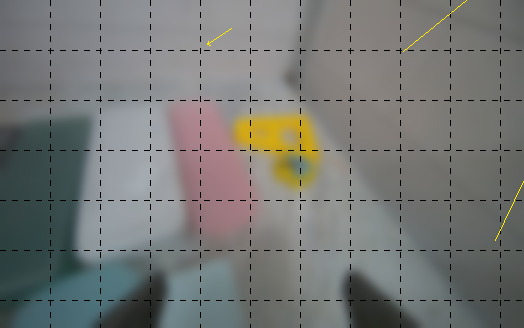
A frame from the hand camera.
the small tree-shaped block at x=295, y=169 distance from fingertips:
17 centimeters
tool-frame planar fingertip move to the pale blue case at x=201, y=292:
Left: 4 centimeters; down: 6 centimeters
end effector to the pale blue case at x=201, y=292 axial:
3 centimeters
